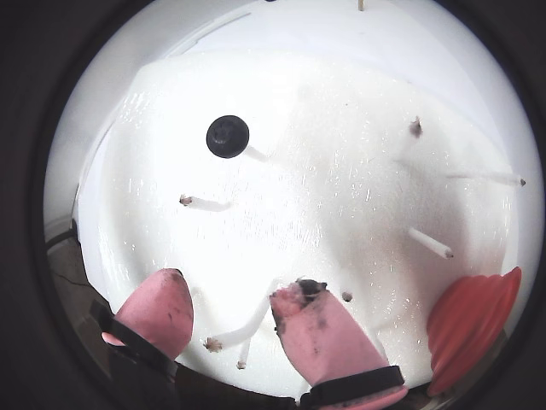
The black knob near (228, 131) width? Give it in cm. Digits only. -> 2.2
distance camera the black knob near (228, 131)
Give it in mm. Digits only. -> 156
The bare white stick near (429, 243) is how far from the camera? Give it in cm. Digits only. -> 15.1
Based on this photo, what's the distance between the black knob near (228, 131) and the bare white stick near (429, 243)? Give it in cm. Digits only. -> 11.8
